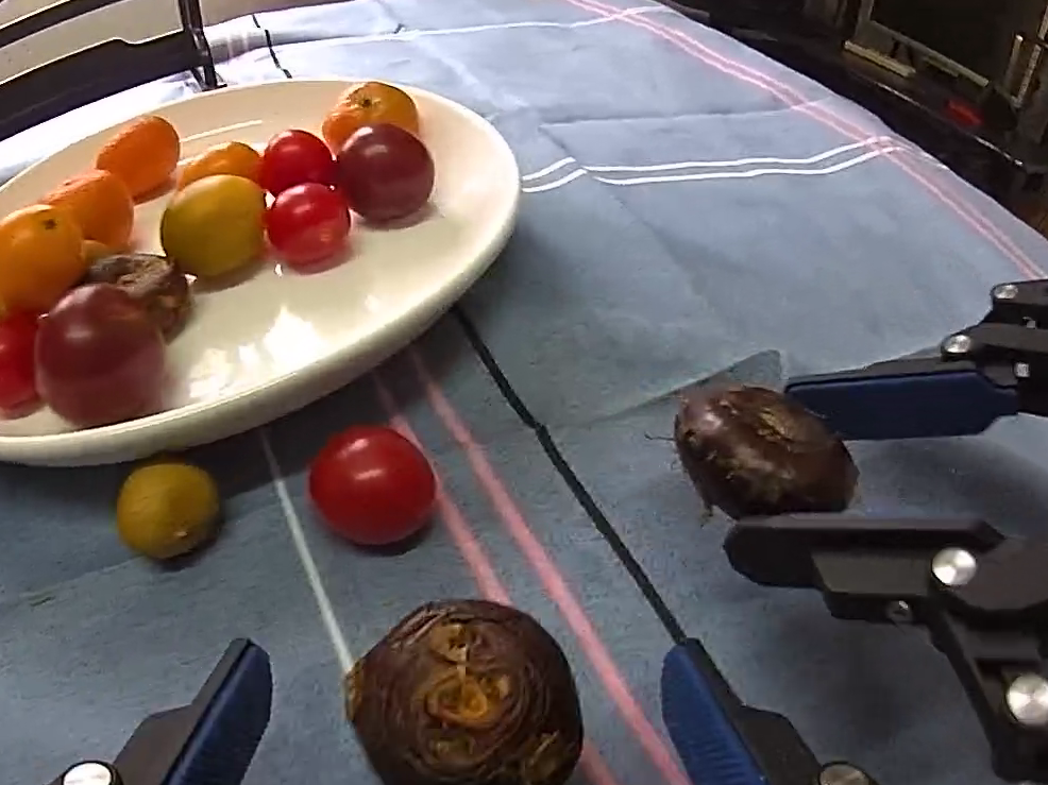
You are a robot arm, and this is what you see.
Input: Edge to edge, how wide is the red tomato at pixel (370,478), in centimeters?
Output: 2.9 centimeters.
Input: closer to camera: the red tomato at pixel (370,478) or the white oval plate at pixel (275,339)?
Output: The red tomato.
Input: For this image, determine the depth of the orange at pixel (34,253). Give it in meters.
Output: 0.163 meters.
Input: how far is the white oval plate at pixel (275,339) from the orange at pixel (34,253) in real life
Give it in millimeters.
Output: 86 millimeters.
